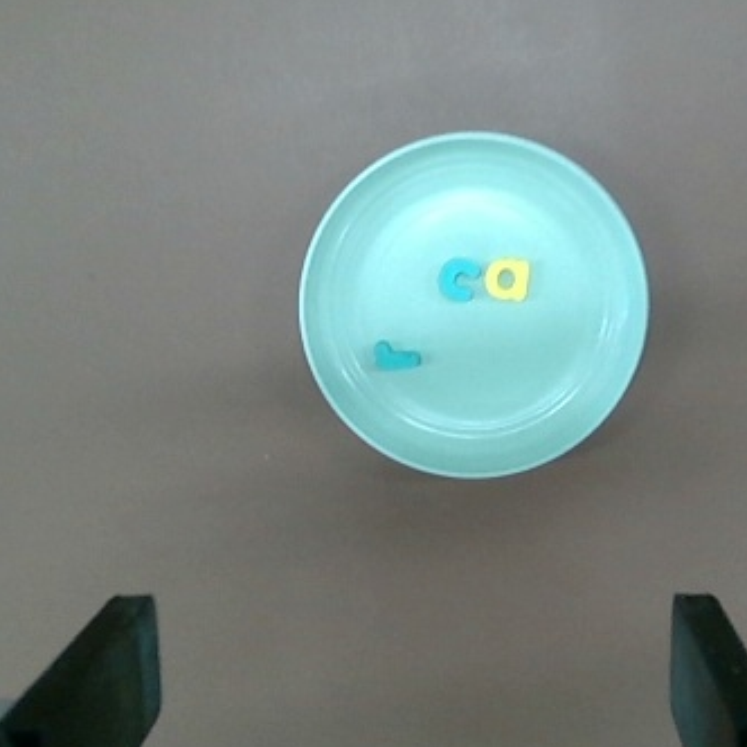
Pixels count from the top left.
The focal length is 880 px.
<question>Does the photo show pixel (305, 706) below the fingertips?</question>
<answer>yes</answer>
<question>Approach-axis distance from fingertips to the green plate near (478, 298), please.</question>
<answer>35 cm</answer>
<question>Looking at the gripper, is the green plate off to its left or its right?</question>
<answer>right</answer>
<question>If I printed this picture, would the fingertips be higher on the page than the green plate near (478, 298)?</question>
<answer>no</answer>
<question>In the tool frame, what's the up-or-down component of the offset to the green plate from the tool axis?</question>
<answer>up 2 cm</answer>
